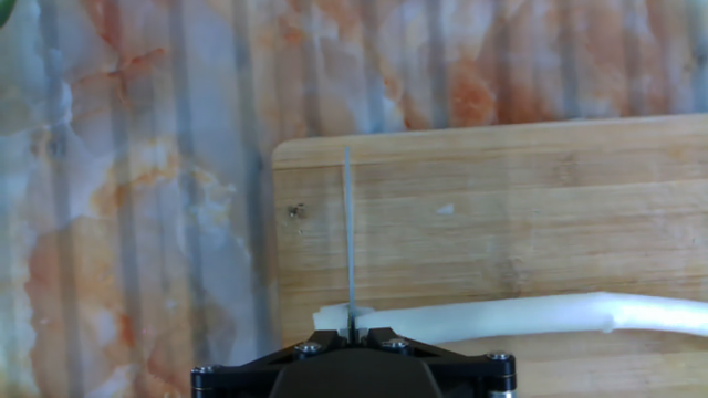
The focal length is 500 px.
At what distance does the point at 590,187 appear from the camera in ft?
0.964

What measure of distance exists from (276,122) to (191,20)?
0.082m

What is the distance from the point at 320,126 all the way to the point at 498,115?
0.111 metres

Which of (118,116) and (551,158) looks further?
(118,116)

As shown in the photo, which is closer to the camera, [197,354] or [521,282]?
[521,282]

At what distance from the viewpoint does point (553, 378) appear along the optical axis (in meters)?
0.294

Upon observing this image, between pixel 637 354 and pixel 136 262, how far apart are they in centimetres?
30.8

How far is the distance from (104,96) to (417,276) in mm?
225

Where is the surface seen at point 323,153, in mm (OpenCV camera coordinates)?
(-21, -31, 296)

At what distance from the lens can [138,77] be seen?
31.5cm

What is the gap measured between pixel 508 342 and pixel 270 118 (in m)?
0.198

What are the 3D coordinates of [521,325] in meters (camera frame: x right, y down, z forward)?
(0.091, 0.066, 0.278)

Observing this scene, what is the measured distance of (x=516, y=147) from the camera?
295mm

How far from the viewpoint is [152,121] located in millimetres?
315

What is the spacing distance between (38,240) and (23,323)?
0.054m

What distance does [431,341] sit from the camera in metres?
0.282

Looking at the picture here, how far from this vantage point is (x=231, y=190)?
1.031 feet

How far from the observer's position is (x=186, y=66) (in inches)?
12.37

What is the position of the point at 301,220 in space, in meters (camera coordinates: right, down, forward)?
(-0.034, 0.009, 0.296)

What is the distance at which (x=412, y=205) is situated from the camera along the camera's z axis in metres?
0.295

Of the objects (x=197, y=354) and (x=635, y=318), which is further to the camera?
(x=197, y=354)
